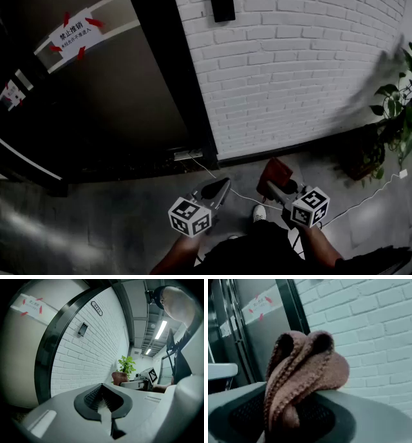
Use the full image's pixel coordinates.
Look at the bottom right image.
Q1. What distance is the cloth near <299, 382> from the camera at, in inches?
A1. about 3.0 inches

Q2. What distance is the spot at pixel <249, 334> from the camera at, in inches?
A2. about 43.3 inches

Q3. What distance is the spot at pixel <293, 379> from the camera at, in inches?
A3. about 3.0 inches

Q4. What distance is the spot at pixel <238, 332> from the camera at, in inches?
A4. about 42.3 inches

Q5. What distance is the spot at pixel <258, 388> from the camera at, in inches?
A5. about 3.3 inches

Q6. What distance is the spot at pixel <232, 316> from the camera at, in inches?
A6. about 41.6 inches

